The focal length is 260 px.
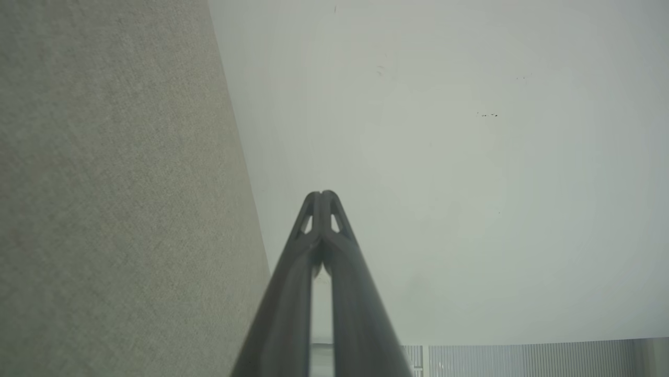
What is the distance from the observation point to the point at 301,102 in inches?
21.45

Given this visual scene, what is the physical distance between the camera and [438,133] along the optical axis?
0.579 metres

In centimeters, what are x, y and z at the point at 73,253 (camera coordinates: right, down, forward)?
(-13.7, 3.8, 12.8)

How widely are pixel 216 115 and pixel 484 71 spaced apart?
19.91 inches

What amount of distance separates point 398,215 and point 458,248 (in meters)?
0.237

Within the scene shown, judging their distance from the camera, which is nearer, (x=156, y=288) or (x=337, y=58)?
(x=156, y=288)

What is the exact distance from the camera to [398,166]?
0.631 metres

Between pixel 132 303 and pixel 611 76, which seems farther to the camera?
pixel 611 76

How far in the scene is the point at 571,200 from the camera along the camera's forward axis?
64.6 centimetres

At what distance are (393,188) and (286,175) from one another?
0.918 ft

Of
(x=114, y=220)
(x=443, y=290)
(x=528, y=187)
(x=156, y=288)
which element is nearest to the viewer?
(x=114, y=220)

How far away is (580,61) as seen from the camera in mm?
477

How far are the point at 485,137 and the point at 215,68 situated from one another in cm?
56.6

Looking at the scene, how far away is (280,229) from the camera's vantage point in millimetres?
755

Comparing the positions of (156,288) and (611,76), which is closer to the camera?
(156,288)

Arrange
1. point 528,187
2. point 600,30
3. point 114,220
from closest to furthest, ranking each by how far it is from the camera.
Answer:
point 114,220 < point 600,30 < point 528,187

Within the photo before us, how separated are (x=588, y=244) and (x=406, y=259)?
0.530 meters

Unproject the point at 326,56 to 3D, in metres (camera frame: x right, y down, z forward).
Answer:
(-0.012, -0.242, 0.494)

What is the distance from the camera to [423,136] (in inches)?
22.96

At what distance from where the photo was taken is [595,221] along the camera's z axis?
26.34 inches

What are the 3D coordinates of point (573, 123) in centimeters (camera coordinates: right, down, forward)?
(53.5, -12.8, 54.4)

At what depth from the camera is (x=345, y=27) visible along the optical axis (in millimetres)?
466

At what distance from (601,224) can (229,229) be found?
0.945 m
